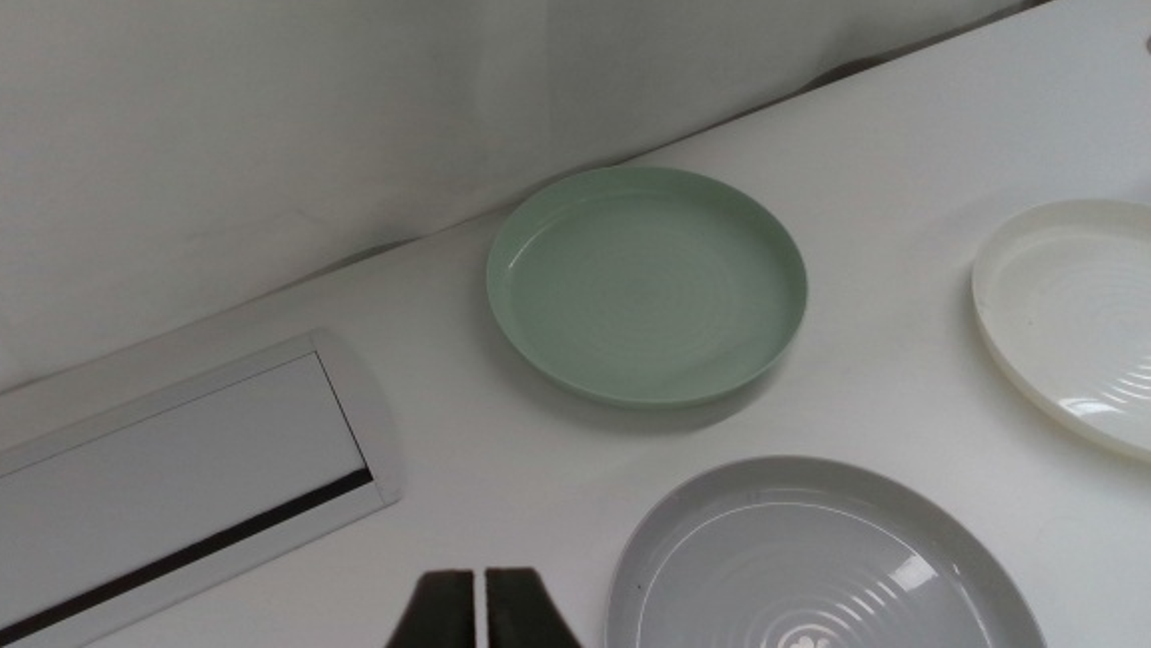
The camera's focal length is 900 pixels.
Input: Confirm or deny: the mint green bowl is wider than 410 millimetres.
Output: No.
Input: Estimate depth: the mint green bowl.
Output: Approximately 548 millimetres.
